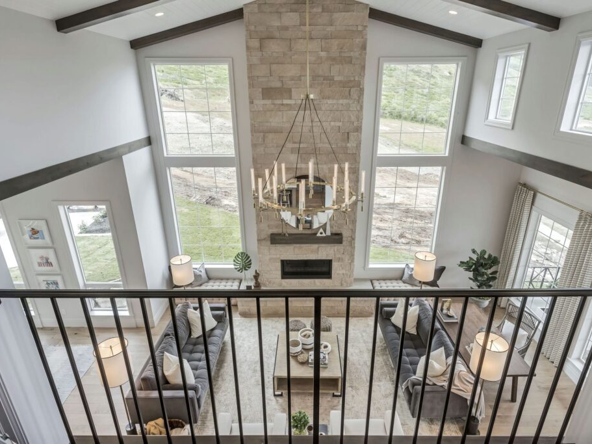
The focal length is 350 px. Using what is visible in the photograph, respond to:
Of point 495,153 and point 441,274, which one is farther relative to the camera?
point 441,274

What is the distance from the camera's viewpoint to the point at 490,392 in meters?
4.44

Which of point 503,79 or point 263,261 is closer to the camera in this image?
point 503,79

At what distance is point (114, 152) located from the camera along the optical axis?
15.2ft

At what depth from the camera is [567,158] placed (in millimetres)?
3465

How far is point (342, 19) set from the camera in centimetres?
486

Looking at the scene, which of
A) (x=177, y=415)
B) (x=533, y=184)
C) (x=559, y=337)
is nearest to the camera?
(x=177, y=415)

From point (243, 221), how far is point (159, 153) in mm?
1813

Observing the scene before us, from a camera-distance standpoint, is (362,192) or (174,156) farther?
(174,156)

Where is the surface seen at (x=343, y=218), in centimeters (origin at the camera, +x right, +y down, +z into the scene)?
(78, -6, 571)

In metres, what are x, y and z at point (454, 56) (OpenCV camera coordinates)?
(2.49, -2.58, 5.41)

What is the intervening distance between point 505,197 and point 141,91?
637 cm

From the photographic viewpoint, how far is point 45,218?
525cm

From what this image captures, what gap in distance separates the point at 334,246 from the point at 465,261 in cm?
259

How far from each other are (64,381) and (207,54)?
510 centimetres

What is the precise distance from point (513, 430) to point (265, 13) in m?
5.26

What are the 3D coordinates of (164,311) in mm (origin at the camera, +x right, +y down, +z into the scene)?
(-2290, 1561, 6164)

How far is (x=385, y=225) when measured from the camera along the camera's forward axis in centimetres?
643

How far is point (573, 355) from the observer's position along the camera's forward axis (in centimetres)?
459

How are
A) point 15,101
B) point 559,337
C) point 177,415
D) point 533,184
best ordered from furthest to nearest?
point 533,184 → point 559,337 → point 177,415 → point 15,101

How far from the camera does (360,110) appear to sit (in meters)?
5.22

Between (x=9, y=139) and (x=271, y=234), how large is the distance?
358 cm

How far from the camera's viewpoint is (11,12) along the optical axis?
10.00ft
